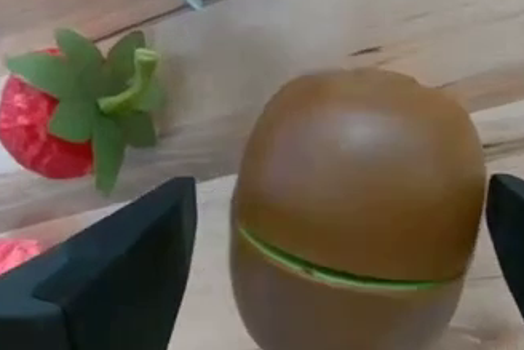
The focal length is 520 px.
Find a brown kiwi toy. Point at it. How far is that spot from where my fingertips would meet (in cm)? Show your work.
Where the fingertips would meet: at (349, 195), depth: about 10.9 cm
Brown kiwi toy: at (358, 197), depth: about 9.2 cm
Forward = object depth - fingertip depth = 9.2 - 10.9 = -1.7 cm
Right of the fingertips: about 0.0 cm
Down from the fingertips: about -0.3 cm
Straight-line distance = sqrt(forward^2 + right^2 + down^2) = sqrt((-1.7)^2 + 0.0^2 + (-0.3)^2) = 1.7 cm
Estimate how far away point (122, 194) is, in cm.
14.6
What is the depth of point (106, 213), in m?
0.148
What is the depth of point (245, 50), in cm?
13.2
